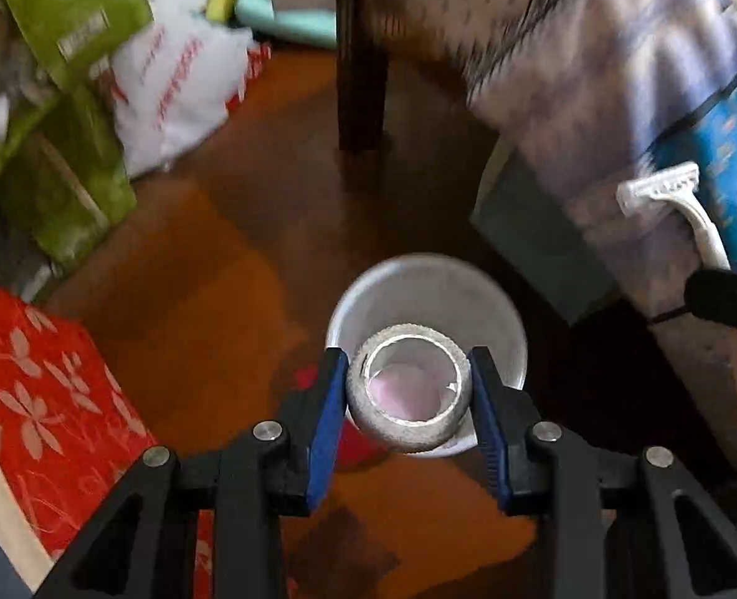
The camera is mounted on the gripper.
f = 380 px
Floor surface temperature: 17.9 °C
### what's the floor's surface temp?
The floor surface is at 17.9 °C.

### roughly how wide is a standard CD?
about 12 cm across

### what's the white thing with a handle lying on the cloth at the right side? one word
Razor

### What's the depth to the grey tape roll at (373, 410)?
10.2 cm

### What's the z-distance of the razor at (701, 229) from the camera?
9.1 cm

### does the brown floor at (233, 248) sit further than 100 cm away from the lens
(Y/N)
N

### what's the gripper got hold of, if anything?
a grey ring, like a tape roll

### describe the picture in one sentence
A gripper holds a grey ring-shaped object above a pale round container on a brown floor, with bags, red floral fabric and a draped cloth around it.

